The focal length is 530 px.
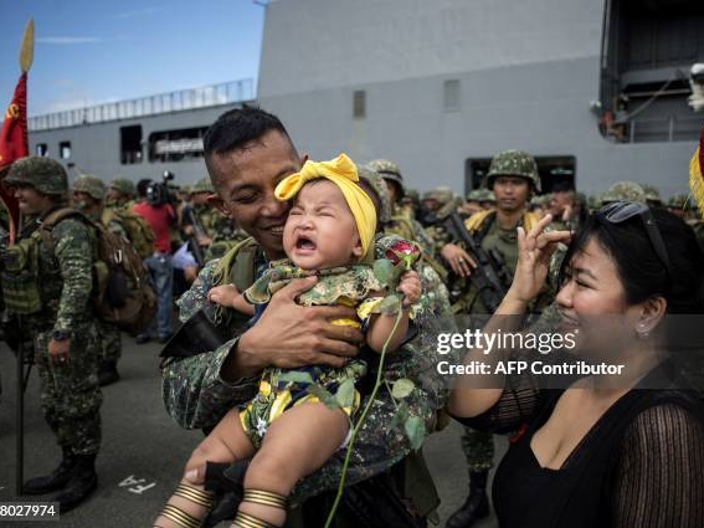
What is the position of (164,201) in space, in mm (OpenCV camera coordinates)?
(-3037, -1006, 8518)

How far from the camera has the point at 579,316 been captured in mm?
1535

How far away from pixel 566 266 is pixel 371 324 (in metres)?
0.68

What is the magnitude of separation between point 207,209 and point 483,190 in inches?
207

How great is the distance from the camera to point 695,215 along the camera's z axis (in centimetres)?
829

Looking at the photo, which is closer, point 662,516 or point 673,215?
point 662,516

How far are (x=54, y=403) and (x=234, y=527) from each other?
311 cm

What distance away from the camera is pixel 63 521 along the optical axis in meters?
3.46

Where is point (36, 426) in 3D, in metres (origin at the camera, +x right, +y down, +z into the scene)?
(-2.95, 1.52, 4.93)

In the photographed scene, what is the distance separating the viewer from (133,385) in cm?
607

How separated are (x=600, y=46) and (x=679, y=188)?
15.4 feet

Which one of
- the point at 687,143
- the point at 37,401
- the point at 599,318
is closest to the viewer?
the point at 599,318

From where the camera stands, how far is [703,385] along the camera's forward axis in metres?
1.74

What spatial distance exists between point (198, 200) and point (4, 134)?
4.43 meters

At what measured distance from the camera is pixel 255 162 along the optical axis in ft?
5.41

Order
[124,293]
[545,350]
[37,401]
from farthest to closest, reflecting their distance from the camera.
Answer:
[37,401] → [124,293] → [545,350]

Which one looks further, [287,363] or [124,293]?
[124,293]

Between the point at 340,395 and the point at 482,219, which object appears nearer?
the point at 340,395

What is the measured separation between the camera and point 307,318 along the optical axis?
1387mm

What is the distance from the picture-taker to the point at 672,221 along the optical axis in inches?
60.9

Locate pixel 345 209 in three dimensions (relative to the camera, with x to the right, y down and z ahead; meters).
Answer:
(-0.02, -0.15, 1.49)

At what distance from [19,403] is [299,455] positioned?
10.1 ft

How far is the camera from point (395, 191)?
504 cm
